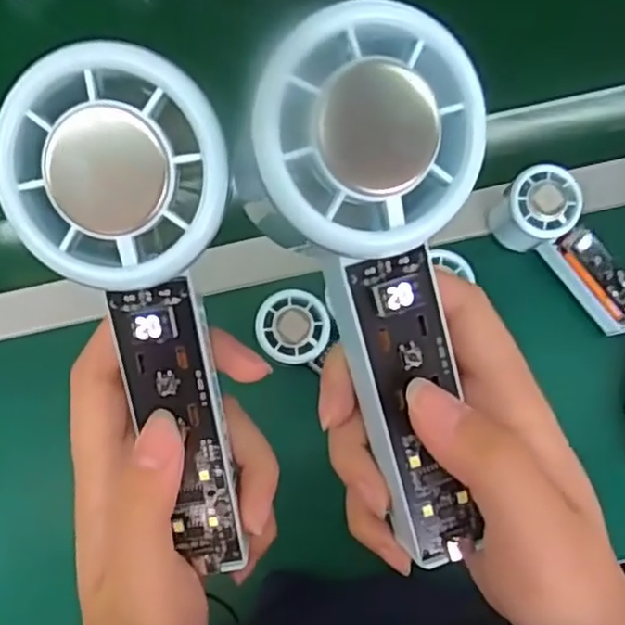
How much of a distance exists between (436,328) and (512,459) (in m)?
0.04

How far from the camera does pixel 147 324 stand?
0.19 metres

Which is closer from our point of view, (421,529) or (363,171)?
(363,171)

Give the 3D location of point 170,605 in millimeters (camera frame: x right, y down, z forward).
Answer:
(-42, 87, 187)

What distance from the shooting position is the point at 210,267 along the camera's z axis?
0.738ft

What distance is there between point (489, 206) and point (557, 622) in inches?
18.13

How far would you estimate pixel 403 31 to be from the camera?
0.17 meters

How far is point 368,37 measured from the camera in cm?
17.3

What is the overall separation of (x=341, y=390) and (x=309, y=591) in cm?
31.0

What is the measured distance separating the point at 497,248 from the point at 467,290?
0.42 m

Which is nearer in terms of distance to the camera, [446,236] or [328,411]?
[328,411]

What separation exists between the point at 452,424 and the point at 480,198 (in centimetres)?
45.9

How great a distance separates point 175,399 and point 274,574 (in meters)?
0.36

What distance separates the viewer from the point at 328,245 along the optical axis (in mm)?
173

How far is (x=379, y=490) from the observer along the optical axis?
211mm

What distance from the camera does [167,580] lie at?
18.6 cm

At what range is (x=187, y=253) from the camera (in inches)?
7.05

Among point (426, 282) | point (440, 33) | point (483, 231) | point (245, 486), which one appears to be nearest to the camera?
point (440, 33)

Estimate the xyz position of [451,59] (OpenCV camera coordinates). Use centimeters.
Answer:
(3.3, -6.0, 17.5)

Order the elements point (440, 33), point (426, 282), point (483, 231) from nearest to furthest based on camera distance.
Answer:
point (440, 33)
point (426, 282)
point (483, 231)

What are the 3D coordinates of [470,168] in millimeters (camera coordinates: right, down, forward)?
(39, -35, 178)

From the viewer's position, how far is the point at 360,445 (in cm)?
21.6
